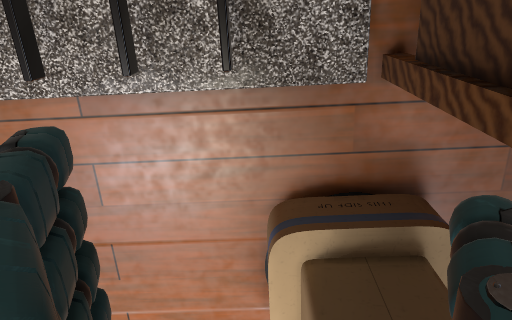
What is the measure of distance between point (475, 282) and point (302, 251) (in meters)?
0.863

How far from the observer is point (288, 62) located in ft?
3.120

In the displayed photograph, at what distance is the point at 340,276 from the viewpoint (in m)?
0.886

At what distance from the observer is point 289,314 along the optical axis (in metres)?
1.023

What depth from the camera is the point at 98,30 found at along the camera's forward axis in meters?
0.928

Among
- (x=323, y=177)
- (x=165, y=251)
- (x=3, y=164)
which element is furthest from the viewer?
(x=165, y=251)

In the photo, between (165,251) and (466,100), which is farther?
(165,251)

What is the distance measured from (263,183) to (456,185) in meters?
0.570

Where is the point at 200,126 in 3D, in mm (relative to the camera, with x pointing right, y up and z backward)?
(-155, 94, -1033)

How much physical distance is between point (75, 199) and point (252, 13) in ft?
2.763

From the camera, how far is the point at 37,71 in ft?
2.732

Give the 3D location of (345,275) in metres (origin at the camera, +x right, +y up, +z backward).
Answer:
(0.216, -0.278, -0.889)

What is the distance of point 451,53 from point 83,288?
2.331 feet

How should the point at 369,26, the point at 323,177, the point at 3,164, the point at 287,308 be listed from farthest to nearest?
the point at 323,177 → the point at 287,308 → the point at 369,26 → the point at 3,164

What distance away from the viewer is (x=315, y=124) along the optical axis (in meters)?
1.027

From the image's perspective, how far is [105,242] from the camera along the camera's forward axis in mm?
1180

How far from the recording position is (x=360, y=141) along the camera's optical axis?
1.044 meters

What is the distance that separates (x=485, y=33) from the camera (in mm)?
563

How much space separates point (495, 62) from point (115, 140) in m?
0.913

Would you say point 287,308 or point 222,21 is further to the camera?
point 287,308

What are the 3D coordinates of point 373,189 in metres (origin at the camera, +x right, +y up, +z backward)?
(0.350, -0.088, -1.099)

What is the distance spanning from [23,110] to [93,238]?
43.5 centimetres
